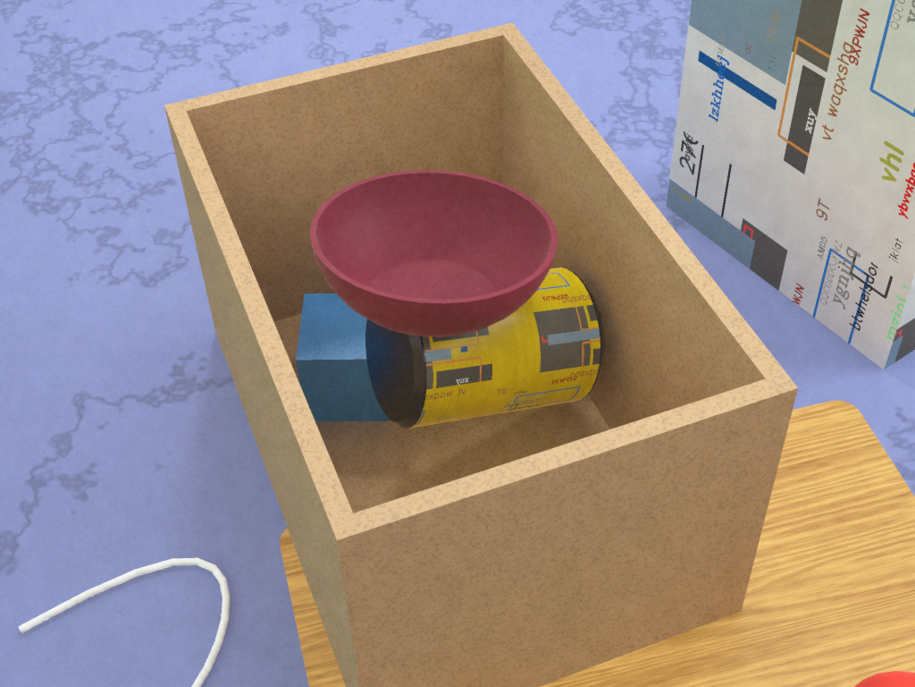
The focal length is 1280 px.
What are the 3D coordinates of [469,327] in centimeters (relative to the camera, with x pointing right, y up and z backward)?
(0.6, 0.7, -59.1)

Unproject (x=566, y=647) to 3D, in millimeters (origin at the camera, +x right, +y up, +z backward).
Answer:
(52, -144, -607)

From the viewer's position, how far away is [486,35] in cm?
71.6

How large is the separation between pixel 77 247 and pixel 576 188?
0.366 m

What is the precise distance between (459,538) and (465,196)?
8.59 inches

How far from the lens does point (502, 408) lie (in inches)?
26.41

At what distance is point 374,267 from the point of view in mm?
652

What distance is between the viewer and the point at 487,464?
0.717m

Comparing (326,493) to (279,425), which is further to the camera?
(279,425)

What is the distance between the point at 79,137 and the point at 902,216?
58.1 cm

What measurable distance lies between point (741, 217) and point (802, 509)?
20.6 cm

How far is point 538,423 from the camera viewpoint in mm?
737

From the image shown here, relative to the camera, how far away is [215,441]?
2.420 feet

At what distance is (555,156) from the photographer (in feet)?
2.271

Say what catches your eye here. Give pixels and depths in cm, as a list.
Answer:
- can (492, 360): 64.7 cm
- block (335, 361): 70.5 cm

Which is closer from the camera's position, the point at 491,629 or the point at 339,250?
the point at 491,629

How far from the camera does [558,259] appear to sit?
73.5 cm

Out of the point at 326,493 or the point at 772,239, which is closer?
the point at 326,493
